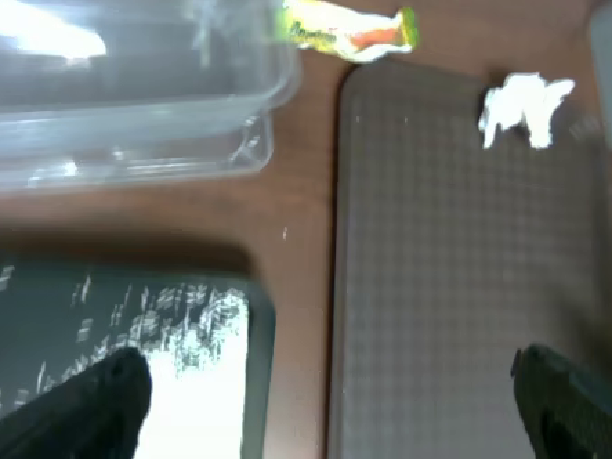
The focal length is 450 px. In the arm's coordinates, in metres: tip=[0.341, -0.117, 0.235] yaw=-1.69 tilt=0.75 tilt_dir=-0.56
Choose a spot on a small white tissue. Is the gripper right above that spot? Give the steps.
Small white tissue: at (524, 101)
Going straight down, the gripper lands at: (201, 324)
Error right in the picture ≈ 0.267 m
Error up in the picture ≈ 0.196 m
Picture right, in the arm's axes = (cos(yaw), sin(yaw)) = (cos(-1.69), sin(-1.69)) = (-0.119, -0.993)
Picture up, in the arm's axes = (-sin(yaw), cos(yaw)) = (0.993, -0.119)
Move = error right × picture right + error up × picture up = 0.267 × (-0.119, -0.993) + 0.196 × (0.993, -0.119) = (0.163, -0.288) m
New position = tip + move = (0.341, -0.117) + (0.163, -0.288) = (0.504, -0.405) m
Distance to move = √(0.163² + (-0.288)²) = 0.331 m
Lined up (within 0.02 m)? 0.331 ≥ 0.02, so no
